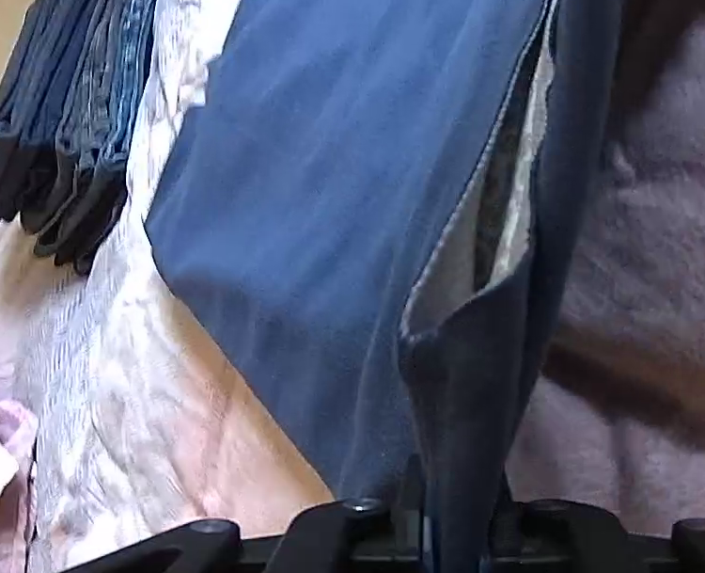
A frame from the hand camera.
Could you tell me how far apart pixel (577,104) and pixel (665,292) really are?
A: 19.4cm B: 8.3cm C: 12.7cm
B
Is it pixel (577,104) or pixel (23,140) that's closer to the camera?
A: pixel (577,104) B: pixel (23,140)
A
Who is nearer to the camera, pixel (31,156) or pixel (476,342)?
A: pixel (31,156) B: pixel (476,342)
B
Estimate how far from the lens pixel (541,156) is.
A: 10.4cm B: 6.6cm
A
Tell me the distance between the camera and pixel (4,366).
A: 201.8cm B: 93.0cm
B
What's the distance to pixel (665,292) from the camera position?
A: 5.7cm B: 16.7cm C: 9.8cm
B
Checking: how far is pixel (31,156) from pixel (23,140)?
2.2cm
